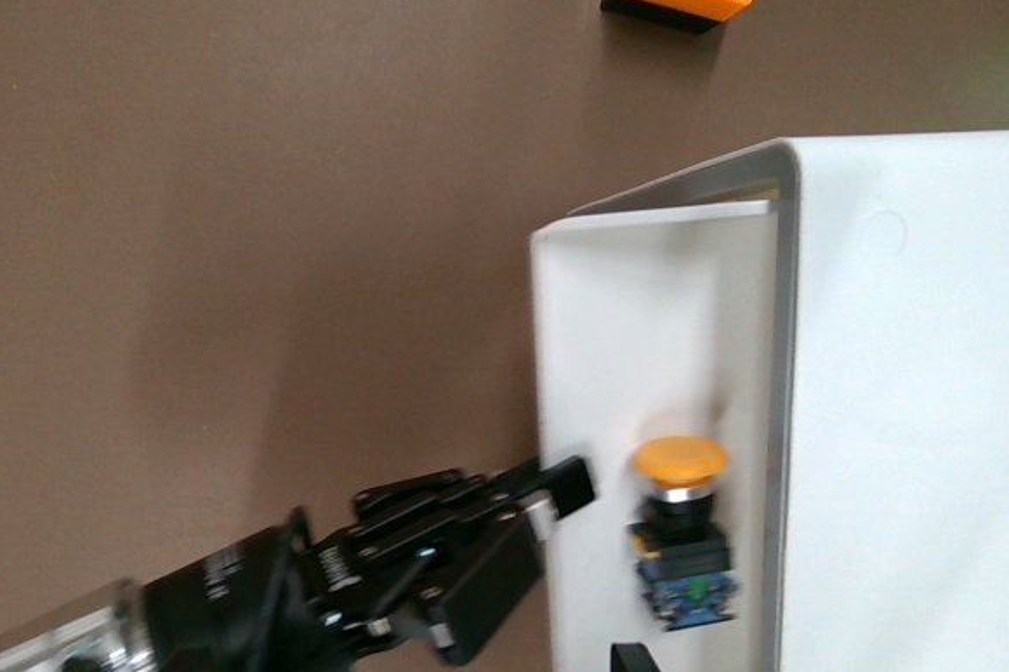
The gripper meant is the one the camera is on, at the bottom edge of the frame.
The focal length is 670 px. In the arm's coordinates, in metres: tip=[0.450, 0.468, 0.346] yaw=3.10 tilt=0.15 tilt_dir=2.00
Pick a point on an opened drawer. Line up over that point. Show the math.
Opened drawer: at (662, 306)
Going straight down, the gripper lands at: (405, 377)
Gap right in the picture ≈ 0.107 m
Gap up in the picture ≈ 0.072 m
Picture right, in the arm's axes = (cos(yaw), sin(yaw)) = (cos(3.10), sin(3.10)) = (-0.999, 0.042)
Picture up, in the arm's axes = (-sin(yaw), cos(yaw)) = (-0.042, -0.999)
Move = gap right · picture right + gap up · picture up = 0.107 · (-0.999, 0.042) + 0.072 · (-0.042, -0.999) = (-0.110, -0.067) m
Goal = tip + move = (0.450, 0.468) + (-0.110, -0.067) = (0.340, 0.401) m
Distance to move = √((-0.110)² + (-0.067)²) = 0.129 m
Lined up to begin with (within 0.02 m)? 0.129 ≥ 0.02, so no
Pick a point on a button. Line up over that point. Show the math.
Button: at (679, 516)
Going straight down, the gripper lands at: (405, 377)
Gap right in the picture ≈ 0.116 m
Gap up in the picture ≈ -0.017 m
Picture right, in the arm's axes = (cos(yaw), sin(yaw)) = (cos(3.10), sin(3.10)) = (-0.999, 0.042)
Picture up, in the arm's axes = (-sin(yaw), cos(yaw)) = (-0.042, -0.999)
Move = gap right · picture right + gap up · picture up = 0.116 · (-0.999, 0.042) + (-0.017) · (-0.042, -0.999) = (-0.115, 0.022) m
Goal = tip + move = (0.450, 0.468) + (-0.115, 0.022) = (0.335, 0.490) m
Distance to move = √((-0.115)² + 0.022²) = 0.117 m
Lined up to begin with (within 0.02 m)? 0.117 ≥ 0.02, so no
